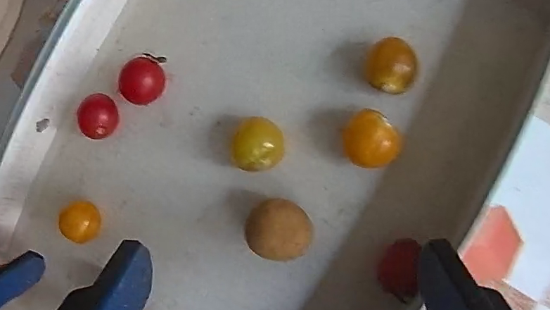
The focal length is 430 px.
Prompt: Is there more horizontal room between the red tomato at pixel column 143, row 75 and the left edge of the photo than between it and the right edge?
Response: no

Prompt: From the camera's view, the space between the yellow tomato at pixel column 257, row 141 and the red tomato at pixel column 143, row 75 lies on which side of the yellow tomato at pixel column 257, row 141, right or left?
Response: left

